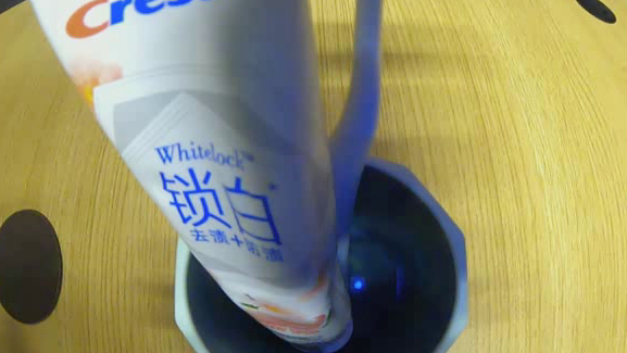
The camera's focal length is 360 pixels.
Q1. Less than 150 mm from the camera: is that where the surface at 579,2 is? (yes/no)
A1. No.

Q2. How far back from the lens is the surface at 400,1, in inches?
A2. I'd say 8.7 in.

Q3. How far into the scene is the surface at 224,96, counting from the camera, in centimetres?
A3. 4.8 cm from the camera.

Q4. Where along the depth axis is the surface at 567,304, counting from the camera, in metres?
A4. Close to 0.143 m.

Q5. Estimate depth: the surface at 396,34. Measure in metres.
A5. The camera is 0.210 m from the surface at 396,34.

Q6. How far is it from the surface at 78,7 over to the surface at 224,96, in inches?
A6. It's about 1.2 in.

